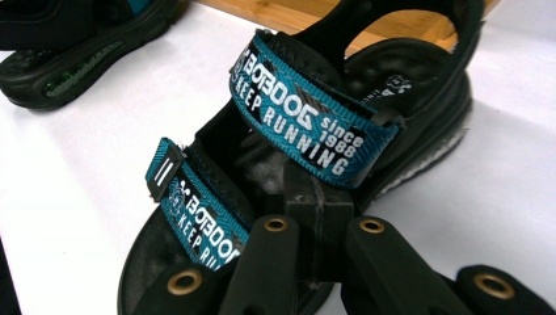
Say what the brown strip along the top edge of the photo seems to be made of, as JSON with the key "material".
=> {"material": "wood"}
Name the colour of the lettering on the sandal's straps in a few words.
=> White
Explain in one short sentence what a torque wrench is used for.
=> A torque wrench is used to tighten bolts or nuts to a set torque.
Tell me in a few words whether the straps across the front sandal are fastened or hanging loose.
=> Fastened
Guess how far the point at <113, 190> is from the lens. Use cm. Answer in JSON.
=> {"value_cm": 18.5}
Which one is closer to the lens, the point at <283, 100> or the point at <180, 99>, in this image? Answer in JSON.
=> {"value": "point at <283, 100>"}
Distance of the big teal strap seen at <308, 125> from the lens in cm? Answer in JSON.
=> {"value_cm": 7.8}
